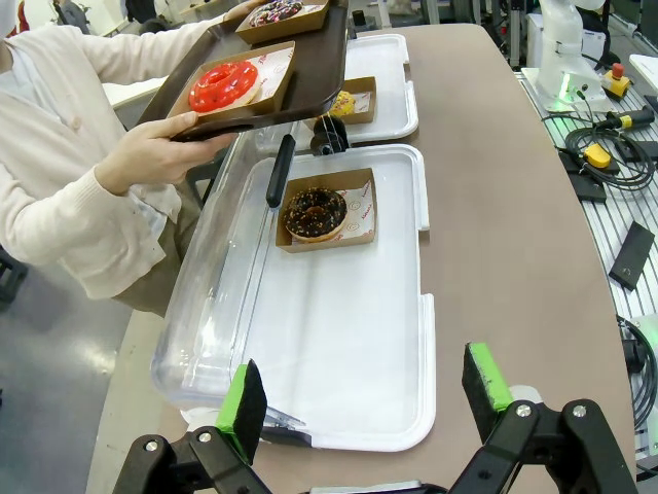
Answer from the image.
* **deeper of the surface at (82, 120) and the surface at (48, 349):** the surface at (48, 349)
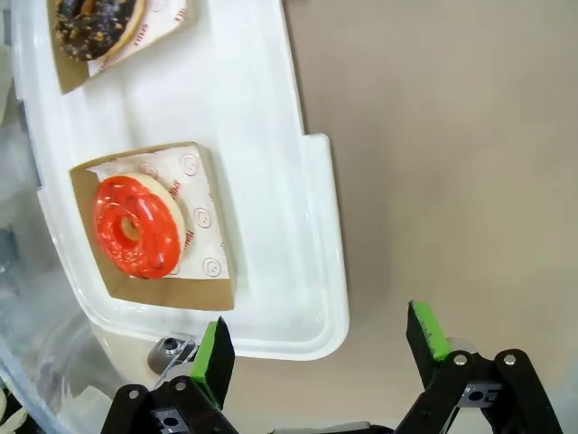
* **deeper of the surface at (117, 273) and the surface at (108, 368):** the surface at (108, 368)
